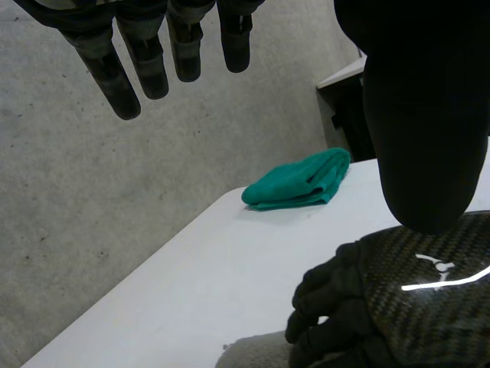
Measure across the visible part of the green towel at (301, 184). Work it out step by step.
Actual size ≈ 24.2 cm
Endpoints: (245, 204), (347, 169)
Size in pixels = sqrt((347 - 245)^2 + (204 - 169)^2) = 108 px
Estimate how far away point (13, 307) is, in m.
0.516
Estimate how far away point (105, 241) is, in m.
0.655
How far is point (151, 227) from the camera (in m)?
0.748
